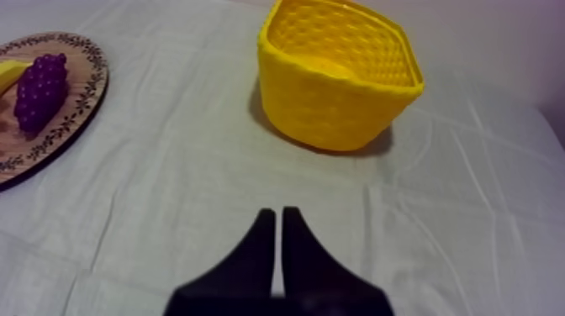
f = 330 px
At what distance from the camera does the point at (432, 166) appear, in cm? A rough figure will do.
The point at (432, 166) sits about 40 cm away.

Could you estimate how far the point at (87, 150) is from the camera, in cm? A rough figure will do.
29 cm from the camera.

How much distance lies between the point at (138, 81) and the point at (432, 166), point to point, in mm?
Estimated: 393 mm.

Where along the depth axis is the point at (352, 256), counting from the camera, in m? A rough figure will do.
The depth is 0.29 m.

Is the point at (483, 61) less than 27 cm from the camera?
nope

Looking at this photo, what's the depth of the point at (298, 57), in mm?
I'd estimate 476 mm.

